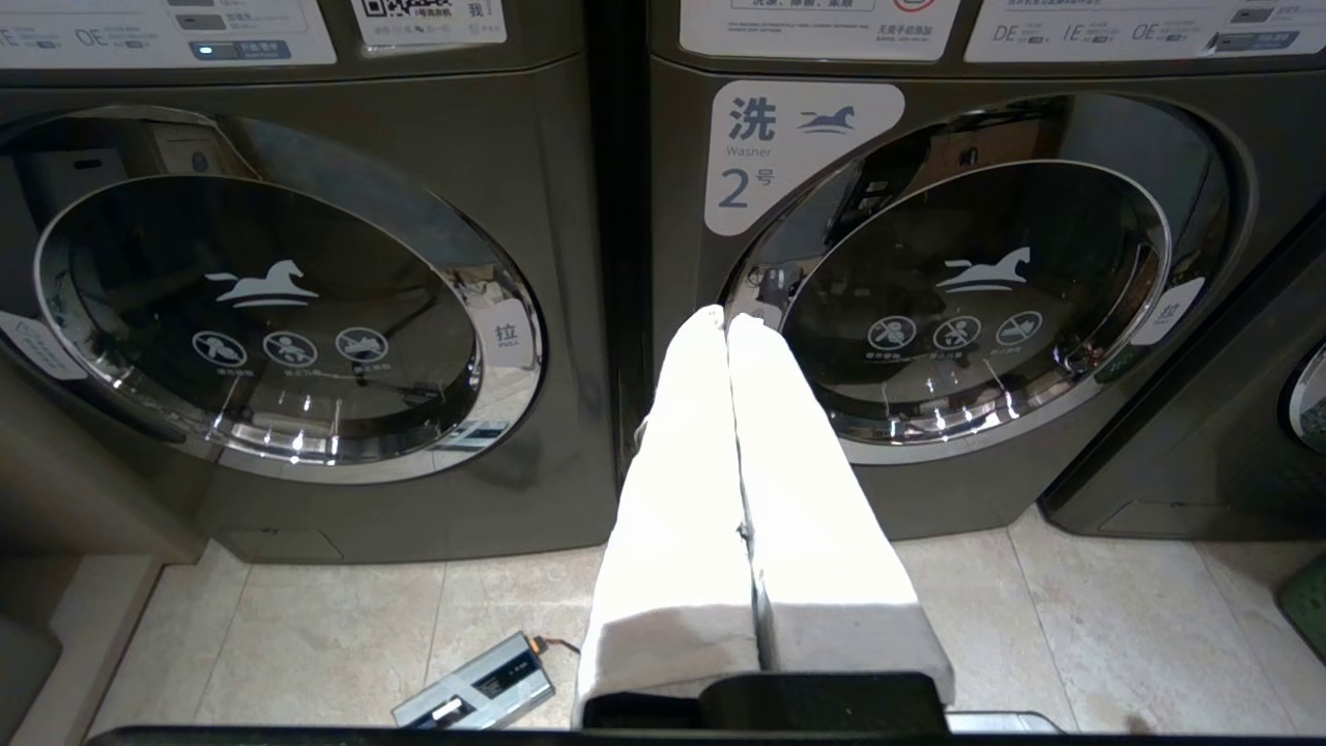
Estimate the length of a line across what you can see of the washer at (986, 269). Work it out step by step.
Physical span ≈ 64.0 cm
Opposite edges: (652, 269), (1250, 269)
Apparent span = 1250 − 652 = 598 px
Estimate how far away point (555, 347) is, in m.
0.759
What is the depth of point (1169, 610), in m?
1.137
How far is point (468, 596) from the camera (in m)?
1.132
